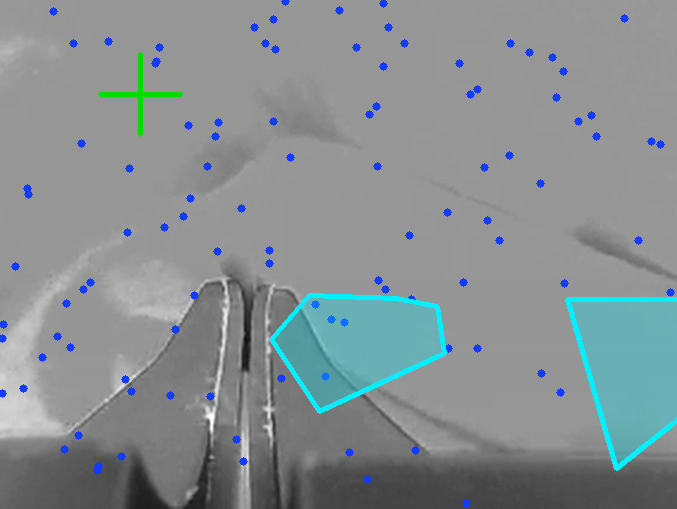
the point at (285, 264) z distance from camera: 217 mm
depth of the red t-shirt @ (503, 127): 212 mm
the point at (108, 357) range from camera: 224 mm
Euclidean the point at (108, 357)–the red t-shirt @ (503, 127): 107 mm
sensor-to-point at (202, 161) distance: 229 mm
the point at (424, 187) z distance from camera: 219 mm
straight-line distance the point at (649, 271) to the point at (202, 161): 107 mm
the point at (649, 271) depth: 215 mm
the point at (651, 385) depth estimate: 218 mm
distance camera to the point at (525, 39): 204 mm
